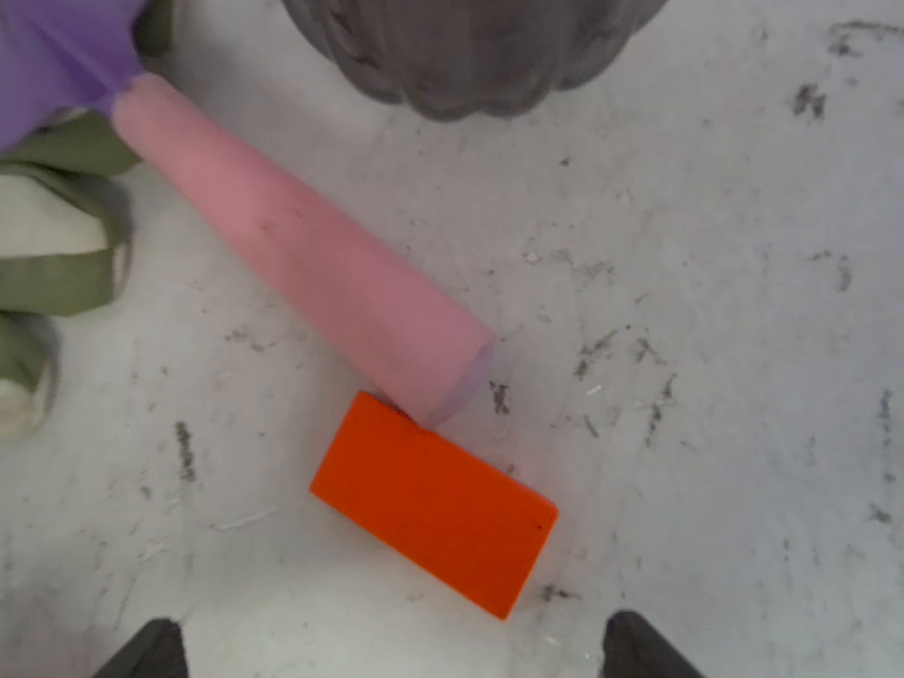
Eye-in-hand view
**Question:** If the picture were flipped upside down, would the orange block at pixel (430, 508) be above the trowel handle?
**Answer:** Yes.

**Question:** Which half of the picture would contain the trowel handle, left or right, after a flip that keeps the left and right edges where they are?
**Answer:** Left.

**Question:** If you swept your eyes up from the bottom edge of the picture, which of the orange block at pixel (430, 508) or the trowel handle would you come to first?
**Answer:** The orange block.

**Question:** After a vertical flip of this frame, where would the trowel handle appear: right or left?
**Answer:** Left.

